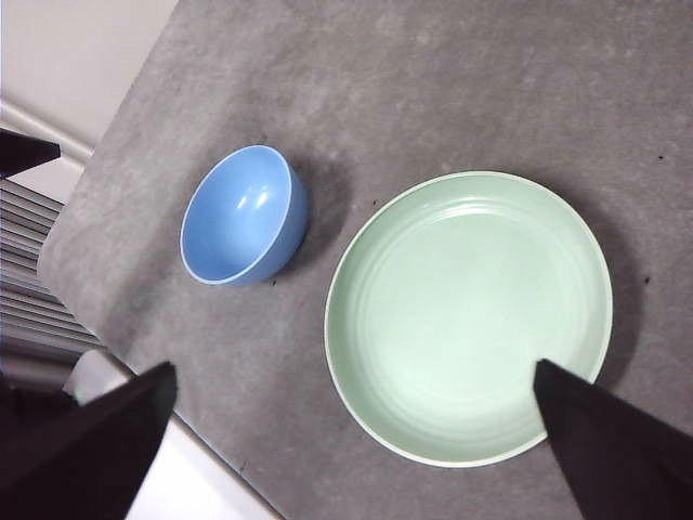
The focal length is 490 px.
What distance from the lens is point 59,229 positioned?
74.7 centimetres

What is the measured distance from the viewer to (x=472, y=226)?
0.364m

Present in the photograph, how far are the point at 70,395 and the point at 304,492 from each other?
35.8 cm

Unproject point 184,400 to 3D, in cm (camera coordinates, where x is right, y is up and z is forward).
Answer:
(-16.3, -13.6, 46.9)

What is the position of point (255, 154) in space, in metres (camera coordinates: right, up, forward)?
(-0.097, 0.101, 0.473)

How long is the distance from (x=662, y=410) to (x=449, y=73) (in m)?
0.309

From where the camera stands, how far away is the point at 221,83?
63.8 cm

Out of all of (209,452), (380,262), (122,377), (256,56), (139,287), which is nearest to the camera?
(380,262)

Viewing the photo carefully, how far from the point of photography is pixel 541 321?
317mm

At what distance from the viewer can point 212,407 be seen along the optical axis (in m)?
0.446

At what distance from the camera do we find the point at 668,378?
10.67 inches

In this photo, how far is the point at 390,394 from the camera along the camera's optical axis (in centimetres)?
34.5

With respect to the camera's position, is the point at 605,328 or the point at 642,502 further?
the point at 605,328

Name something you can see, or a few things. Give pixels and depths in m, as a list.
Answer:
- bowl [240, 215]: 0.501 m
- plate [468, 316]: 0.340 m

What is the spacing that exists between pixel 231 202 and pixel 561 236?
0.321 m

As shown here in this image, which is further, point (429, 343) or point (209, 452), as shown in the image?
point (209, 452)

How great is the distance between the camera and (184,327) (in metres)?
0.507

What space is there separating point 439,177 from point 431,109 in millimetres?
70
